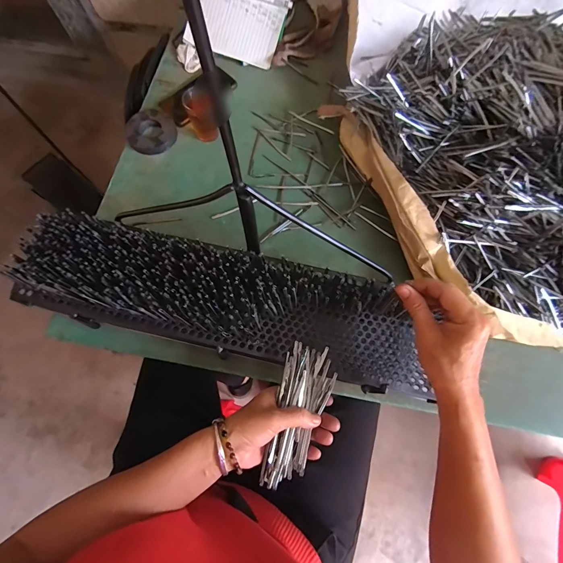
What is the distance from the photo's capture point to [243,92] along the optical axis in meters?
0.660

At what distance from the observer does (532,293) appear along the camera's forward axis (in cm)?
46.4

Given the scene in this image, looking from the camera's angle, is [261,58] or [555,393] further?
[261,58]

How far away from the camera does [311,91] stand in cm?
67.8

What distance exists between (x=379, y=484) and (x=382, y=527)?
0.376 ft

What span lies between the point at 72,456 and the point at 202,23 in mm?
1294

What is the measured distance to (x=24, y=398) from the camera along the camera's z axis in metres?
1.060

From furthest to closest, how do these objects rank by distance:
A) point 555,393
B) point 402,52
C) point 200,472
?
point 402,52, point 555,393, point 200,472

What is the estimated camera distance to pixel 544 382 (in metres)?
0.470

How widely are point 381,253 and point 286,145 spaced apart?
287mm

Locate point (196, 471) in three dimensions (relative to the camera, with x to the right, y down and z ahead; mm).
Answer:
(-90, 202, 324)

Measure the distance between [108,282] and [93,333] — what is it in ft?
0.481

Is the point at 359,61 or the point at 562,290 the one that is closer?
the point at 562,290

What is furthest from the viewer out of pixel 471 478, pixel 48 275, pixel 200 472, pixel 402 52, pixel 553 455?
pixel 553 455

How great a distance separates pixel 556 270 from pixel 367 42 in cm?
57.6

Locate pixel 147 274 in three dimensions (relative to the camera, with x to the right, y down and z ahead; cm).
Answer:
(-17.2, -0.9, 39.4)

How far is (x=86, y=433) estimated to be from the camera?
1.041 m

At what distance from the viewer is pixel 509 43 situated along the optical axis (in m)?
0.502

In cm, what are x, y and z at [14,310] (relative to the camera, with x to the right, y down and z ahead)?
(-97.1, 10.5, 111.1)

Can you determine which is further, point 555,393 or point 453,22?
point 453,22

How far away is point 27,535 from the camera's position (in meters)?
0.292

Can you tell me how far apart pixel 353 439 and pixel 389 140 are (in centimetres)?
51.0

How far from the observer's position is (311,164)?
0.596 m
